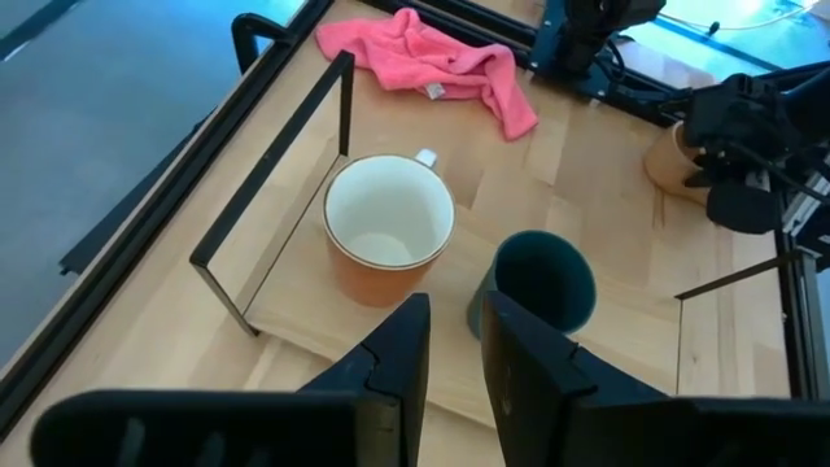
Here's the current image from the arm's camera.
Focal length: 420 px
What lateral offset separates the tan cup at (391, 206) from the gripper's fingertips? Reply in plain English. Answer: It comes to 3.1 cm to the left.
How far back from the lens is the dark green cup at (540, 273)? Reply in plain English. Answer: It's roughly 36.1 cm from the lens.
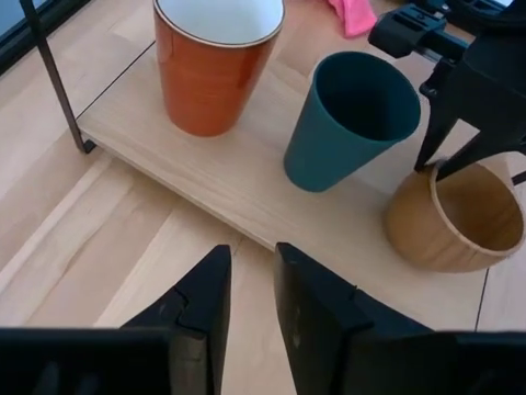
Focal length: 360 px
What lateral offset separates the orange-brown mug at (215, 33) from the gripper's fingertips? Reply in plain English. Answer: It comes to 1.4 cm to the left.
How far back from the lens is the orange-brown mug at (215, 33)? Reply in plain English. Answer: It's roughly 23.6 cm from the lens.
